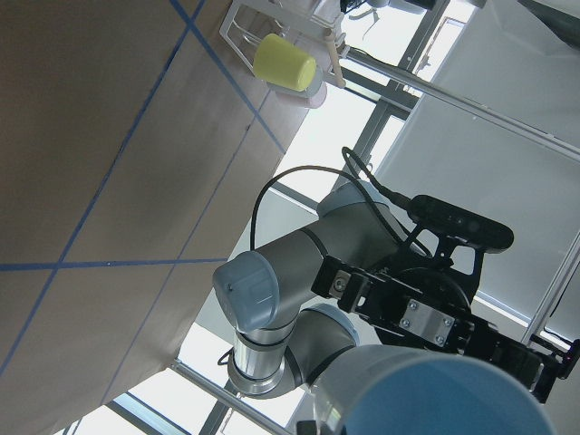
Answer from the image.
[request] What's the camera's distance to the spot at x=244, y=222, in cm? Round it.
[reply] 135 centimetres.
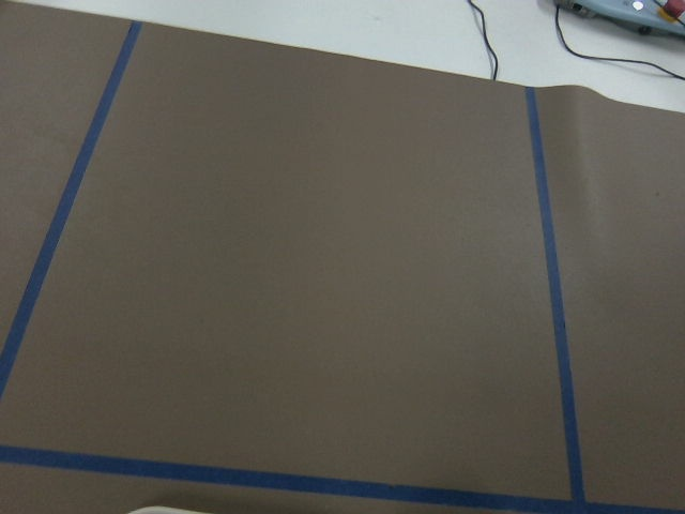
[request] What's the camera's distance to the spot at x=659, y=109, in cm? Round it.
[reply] 48 centimetres.
